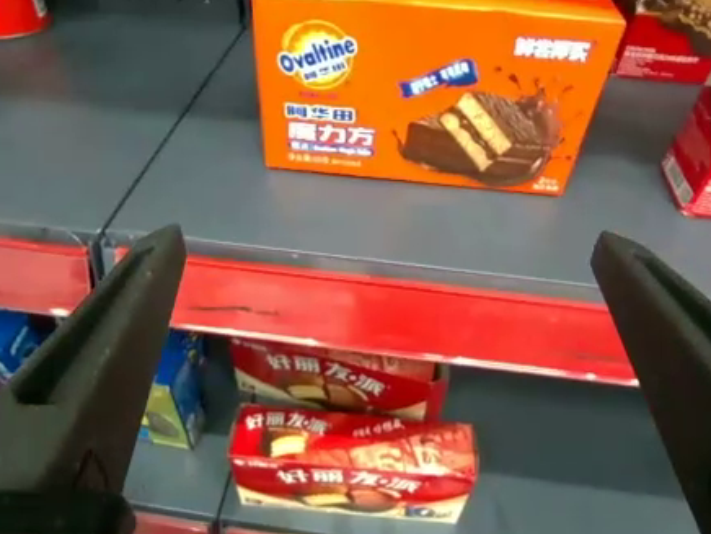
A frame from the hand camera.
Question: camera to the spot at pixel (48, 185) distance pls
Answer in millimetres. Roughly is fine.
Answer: 311 millimeters.

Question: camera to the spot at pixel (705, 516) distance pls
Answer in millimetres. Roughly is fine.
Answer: 86 millimeters.

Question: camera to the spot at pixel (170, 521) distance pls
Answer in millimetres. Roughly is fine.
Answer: 593 millimeters.

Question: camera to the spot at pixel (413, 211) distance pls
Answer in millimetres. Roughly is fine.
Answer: 308 millimeters.

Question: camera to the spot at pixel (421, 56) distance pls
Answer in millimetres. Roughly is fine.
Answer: 269 millimeters.

